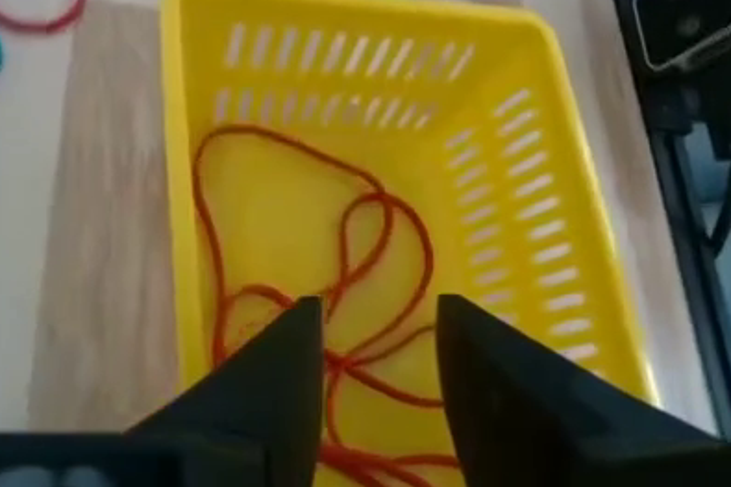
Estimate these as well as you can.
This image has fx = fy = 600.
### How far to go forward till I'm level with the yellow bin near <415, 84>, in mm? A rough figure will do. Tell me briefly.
The yellow bin near <415, 84>: 94mm.

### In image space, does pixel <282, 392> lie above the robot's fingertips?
No.

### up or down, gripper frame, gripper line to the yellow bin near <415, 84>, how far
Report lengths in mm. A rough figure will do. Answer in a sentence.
Shift 31mm up to line up.

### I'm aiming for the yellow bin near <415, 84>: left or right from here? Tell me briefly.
Right, no doubt.

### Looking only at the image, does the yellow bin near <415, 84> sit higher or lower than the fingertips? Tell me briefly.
In the image, the yellow bin near <415, 84> appears higher than the fingertips.

